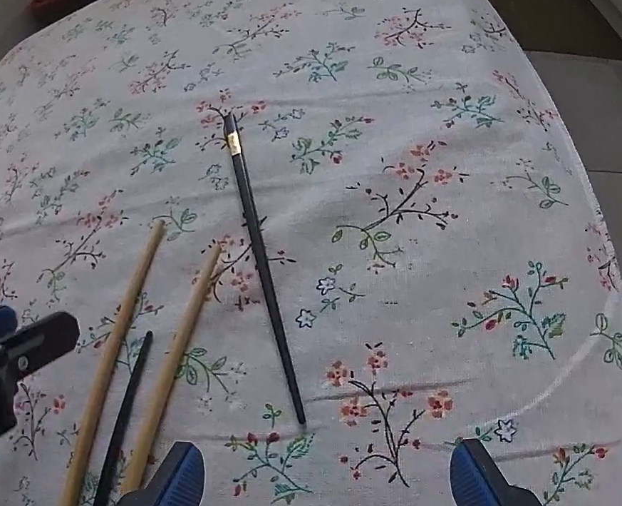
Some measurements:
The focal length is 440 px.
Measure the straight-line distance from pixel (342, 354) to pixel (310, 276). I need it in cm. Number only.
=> 4.3
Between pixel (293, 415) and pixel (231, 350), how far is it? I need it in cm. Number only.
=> 4.4
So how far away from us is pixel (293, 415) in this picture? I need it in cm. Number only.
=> 17.7
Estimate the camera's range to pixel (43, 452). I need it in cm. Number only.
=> 19.5
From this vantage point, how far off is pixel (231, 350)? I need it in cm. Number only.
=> 20.0
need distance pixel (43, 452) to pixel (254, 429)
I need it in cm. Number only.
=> 13.2
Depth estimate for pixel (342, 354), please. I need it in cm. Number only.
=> 18.6
